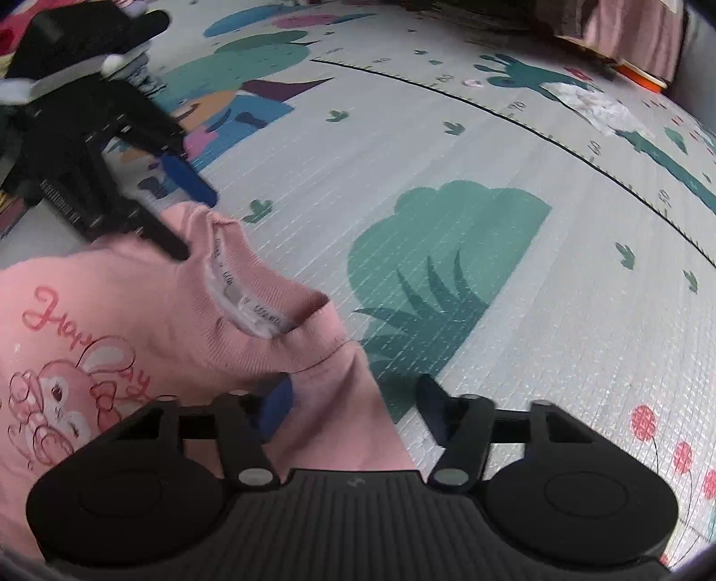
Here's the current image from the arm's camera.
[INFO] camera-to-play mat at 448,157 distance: 25.6 cm
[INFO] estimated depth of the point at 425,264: 20.3 cm
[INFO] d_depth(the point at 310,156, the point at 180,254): 7.3 cm
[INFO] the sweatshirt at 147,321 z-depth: 16.4 cm
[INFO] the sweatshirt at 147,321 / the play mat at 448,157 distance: 25.6 cm
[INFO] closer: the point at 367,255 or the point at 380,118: the point at 367,255
